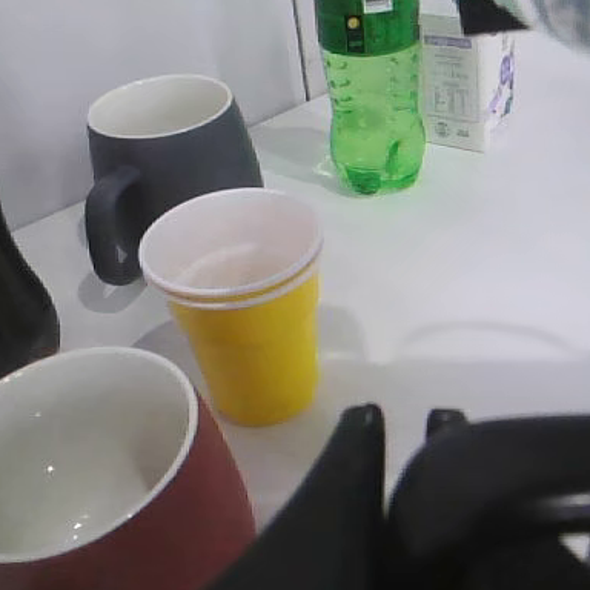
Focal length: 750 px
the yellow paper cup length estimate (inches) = 3.9
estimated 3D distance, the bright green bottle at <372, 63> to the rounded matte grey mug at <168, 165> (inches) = 5.1
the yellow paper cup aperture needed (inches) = 2.3
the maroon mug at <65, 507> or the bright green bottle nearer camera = maroon mug
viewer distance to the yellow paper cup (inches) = 11.0
